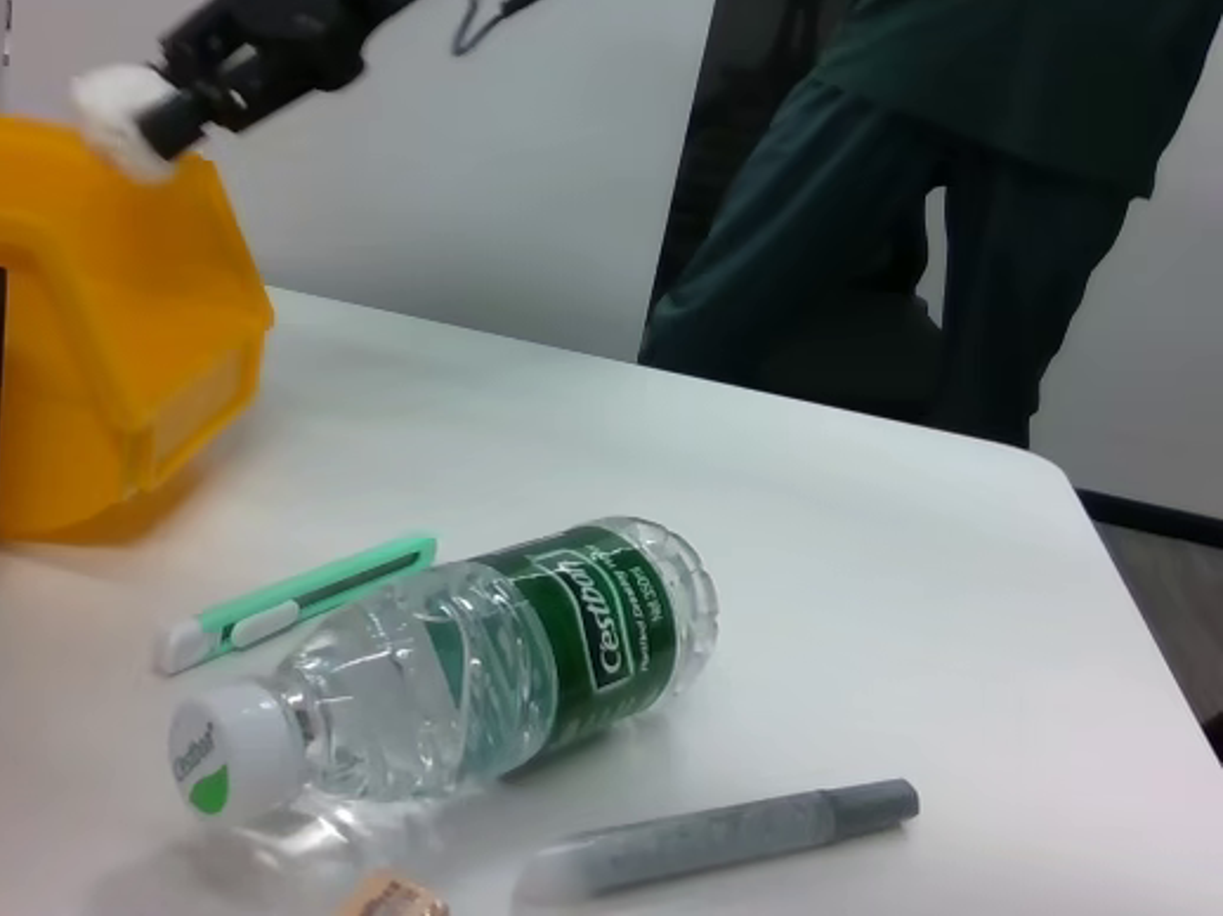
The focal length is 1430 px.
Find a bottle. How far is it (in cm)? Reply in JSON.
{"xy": [485, 662], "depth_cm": 38.1}
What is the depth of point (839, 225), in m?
1.65
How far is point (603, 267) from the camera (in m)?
0.86
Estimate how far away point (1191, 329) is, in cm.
259.4
